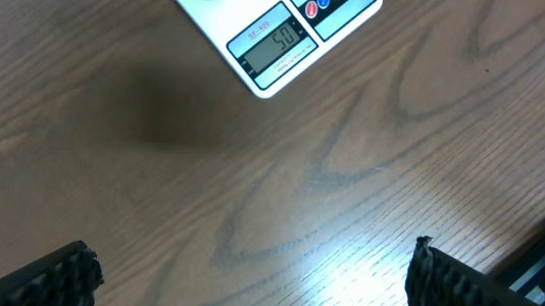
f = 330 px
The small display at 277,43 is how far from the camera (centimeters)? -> It's about 30.4 centimeters away.
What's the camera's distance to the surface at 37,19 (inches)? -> 12.8 inches from the camera.
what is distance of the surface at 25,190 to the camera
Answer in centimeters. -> The surface at 25,190 sits about 30.9 centimeters away.
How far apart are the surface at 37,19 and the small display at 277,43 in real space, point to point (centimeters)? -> About 25.0 centimeters apart.
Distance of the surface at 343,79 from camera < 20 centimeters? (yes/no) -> no
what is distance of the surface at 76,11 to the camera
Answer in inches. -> It's roughly 12.8 inches from the lens.
